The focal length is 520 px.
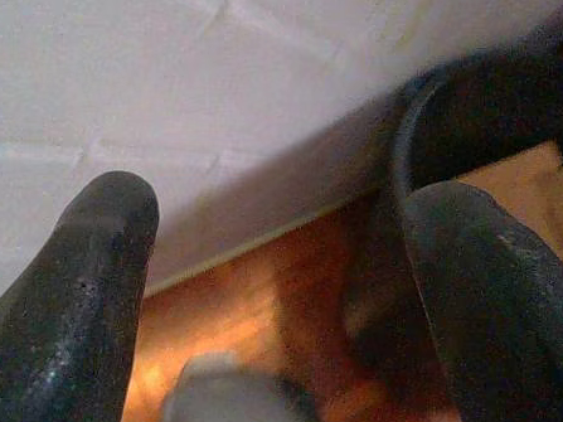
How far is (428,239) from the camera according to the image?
0.300 ft

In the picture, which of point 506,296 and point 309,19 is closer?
point 506,296

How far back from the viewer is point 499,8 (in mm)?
321

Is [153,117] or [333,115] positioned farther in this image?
[333,115]

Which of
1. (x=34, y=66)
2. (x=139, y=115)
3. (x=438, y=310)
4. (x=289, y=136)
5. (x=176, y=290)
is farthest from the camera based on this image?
(x=176, y=290)

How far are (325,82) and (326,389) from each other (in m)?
0.370

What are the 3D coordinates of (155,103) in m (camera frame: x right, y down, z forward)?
(-0.056, -0.047, 0.221)

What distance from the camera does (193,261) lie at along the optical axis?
0.493m

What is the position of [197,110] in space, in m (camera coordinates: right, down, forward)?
(-0.042, -0.049, 0.244)

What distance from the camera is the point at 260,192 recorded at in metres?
0.398

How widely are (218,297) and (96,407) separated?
1.677ft

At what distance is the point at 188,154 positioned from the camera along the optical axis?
280 millimetres

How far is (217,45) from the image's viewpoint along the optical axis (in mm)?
207

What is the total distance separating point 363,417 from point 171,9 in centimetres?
48.2

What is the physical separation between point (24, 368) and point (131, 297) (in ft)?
0.076

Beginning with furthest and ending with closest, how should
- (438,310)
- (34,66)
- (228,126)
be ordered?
(228,126) > (34,66) > (438,310)

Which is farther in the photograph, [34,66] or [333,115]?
[333,115]

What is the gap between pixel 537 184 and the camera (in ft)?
1.538

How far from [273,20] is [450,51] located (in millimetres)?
178

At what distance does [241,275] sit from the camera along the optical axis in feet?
1.883

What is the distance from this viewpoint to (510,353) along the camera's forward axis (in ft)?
0.224

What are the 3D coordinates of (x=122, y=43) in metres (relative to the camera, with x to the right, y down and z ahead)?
(-0.058, -0.061, 0.177)

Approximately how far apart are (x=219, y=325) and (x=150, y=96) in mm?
385
